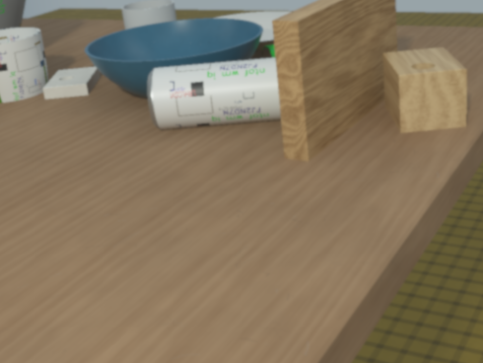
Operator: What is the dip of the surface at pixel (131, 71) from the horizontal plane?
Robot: around 62°
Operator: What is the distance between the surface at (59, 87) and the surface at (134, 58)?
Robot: around 8.5cm
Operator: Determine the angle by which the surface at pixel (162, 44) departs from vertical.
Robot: around 35°
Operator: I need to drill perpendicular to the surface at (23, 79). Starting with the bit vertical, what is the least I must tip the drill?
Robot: around 87°
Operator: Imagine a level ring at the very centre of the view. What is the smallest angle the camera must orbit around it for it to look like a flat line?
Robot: around 23°
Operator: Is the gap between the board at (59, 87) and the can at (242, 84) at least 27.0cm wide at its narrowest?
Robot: no
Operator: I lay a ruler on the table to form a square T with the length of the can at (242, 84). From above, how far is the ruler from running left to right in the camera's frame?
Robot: around 85°
